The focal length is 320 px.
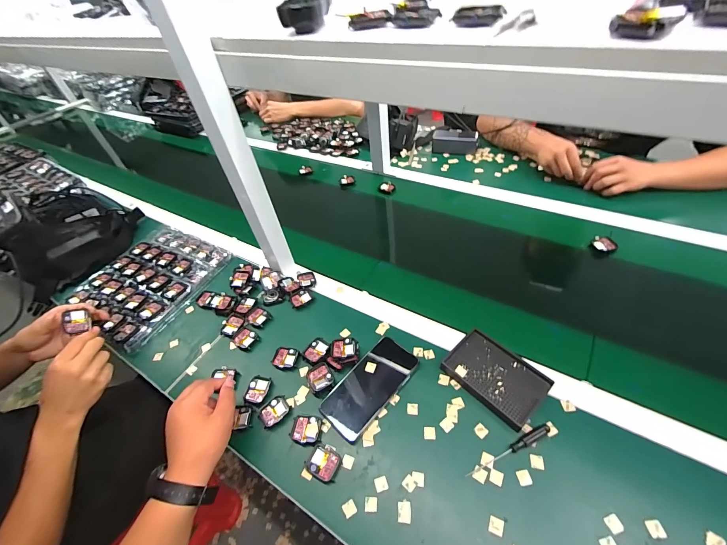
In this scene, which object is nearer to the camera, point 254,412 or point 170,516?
point 170,516

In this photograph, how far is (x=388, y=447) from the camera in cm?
44.8

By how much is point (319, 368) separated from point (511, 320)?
0.351 metres

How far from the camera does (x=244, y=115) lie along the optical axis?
136.1 centimetres

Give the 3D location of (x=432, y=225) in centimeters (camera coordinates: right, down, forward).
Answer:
(28.7, -19.6, 131.7)

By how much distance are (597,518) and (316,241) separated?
0.613 m

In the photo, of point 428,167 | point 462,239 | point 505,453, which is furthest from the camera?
point 462,239

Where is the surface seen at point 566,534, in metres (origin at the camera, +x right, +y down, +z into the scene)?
(0.236, 0.305, 0.368)

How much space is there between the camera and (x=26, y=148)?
1.033 meters

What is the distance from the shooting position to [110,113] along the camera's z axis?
1.652m

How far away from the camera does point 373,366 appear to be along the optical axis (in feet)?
1.688

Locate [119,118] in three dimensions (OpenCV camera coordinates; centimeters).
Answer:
(-131.1, -82.6, 169.9)

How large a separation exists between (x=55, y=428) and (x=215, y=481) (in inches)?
28.15

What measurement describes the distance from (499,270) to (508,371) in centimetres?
84.7

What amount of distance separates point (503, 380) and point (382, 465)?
214mm

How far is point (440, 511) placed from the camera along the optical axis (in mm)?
396

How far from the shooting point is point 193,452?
15.57 inches

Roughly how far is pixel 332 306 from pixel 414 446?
28.5 centimetres

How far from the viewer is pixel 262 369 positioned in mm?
553

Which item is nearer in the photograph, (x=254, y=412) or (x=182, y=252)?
(x=254, y=412)

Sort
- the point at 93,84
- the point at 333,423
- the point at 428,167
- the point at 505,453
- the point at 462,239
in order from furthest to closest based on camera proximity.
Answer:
1. the point at 93,84
2. the point at 462,239
3. the point at 428,167
4. the point at 333,423
5. the point at 505,453

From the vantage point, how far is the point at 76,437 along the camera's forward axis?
507 millimetres

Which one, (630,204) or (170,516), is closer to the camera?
(170,516)
